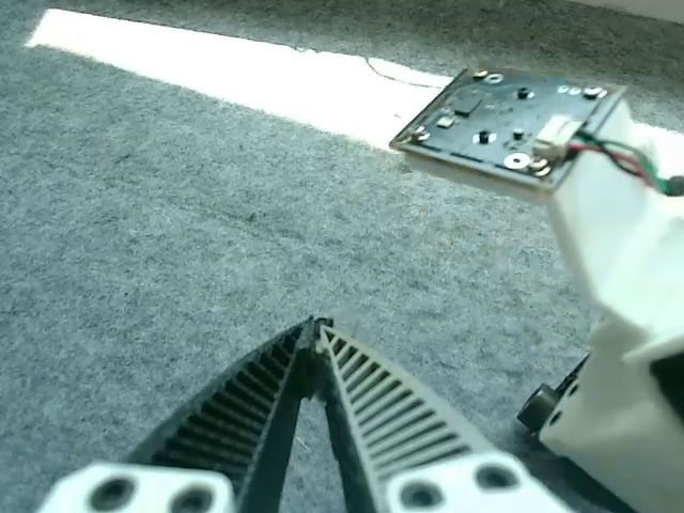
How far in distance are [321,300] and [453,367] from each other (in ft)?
0.221

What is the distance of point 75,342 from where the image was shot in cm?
21.6

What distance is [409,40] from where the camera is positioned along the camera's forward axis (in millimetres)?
350

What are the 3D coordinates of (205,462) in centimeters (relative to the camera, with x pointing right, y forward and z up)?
(-2.3, 8.1, -3.5)

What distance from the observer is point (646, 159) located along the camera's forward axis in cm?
10.9

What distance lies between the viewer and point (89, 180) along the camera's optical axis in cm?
27.0

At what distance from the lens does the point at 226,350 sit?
215 mm

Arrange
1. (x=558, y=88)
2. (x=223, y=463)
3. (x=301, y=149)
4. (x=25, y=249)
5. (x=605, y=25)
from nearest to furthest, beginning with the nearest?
1. (x=223, y=463)
2. (x=558, y=88)
3. (x=25, y=249)
4. (x=301, y=149)
5. (x=605, y=25)

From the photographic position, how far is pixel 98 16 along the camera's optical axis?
360 mm

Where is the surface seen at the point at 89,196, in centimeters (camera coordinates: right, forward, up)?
(-13.7, 26.3, 3.2)

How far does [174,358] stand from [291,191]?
4.23 inches

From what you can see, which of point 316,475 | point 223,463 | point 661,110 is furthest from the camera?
point 661,110

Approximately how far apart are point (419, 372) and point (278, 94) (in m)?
0.201

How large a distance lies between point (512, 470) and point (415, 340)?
146mm

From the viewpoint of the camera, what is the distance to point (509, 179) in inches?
3.92

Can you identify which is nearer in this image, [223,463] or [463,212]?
[223,463]

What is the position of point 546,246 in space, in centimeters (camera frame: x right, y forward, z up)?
(10.6, 25.0, 0.5)

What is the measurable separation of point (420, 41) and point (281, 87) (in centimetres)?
11.1

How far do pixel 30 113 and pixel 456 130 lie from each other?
0.295m

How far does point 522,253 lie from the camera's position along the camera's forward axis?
0.809ft

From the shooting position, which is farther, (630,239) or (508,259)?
(508,259)

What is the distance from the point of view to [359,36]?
351mm

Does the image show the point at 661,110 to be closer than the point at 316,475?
No
